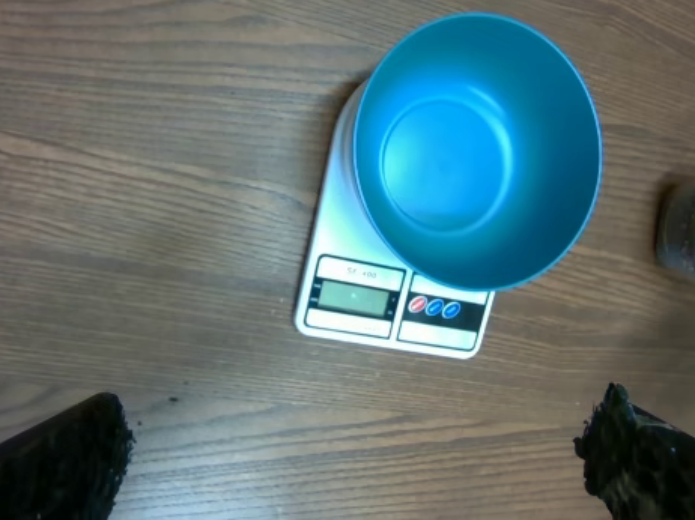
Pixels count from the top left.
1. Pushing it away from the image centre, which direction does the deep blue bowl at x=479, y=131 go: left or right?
right
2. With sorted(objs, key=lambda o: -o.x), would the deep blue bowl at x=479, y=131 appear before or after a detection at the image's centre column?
before
